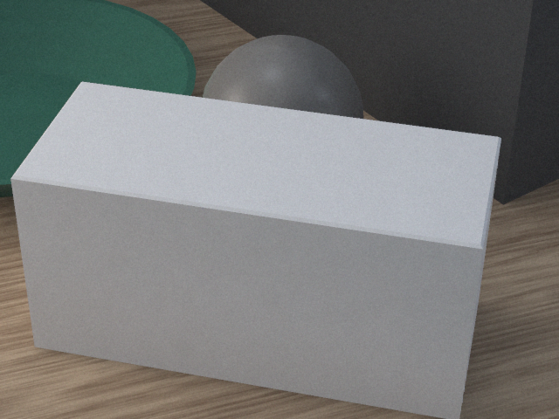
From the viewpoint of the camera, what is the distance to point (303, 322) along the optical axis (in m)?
0.339

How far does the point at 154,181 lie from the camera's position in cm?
33.2

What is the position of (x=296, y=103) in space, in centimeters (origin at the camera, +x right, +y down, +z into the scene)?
(0.6, -3.4, 39.7)

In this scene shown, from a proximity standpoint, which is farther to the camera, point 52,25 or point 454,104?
point 52,25

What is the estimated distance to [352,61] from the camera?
479mm

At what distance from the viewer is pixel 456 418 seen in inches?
13.66

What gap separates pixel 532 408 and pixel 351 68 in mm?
176

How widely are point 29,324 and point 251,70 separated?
0.108 meters

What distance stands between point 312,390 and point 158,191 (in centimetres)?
7.5

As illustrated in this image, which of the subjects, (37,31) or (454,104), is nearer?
(454,104)

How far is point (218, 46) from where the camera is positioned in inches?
20.67

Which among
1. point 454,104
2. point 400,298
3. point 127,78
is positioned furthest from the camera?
point 127,78

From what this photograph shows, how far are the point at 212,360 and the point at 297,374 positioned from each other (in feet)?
0.083

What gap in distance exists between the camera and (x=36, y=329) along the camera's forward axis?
36.6 cm

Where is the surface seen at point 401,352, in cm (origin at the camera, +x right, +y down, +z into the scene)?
(3.3, 3.9, 33.7)

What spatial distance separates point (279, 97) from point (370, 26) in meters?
0.080

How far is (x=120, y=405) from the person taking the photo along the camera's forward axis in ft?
1.155

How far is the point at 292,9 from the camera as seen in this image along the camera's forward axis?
1.643ft

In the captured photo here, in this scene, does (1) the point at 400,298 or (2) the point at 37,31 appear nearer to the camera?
(1) the point at 400,298

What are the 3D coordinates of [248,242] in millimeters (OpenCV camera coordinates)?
(-8, 9, 327)

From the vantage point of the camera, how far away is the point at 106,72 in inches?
19.29

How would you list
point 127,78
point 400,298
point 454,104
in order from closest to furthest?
point 400,298
point 454,104
point 127,78

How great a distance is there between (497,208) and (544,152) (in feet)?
0.085
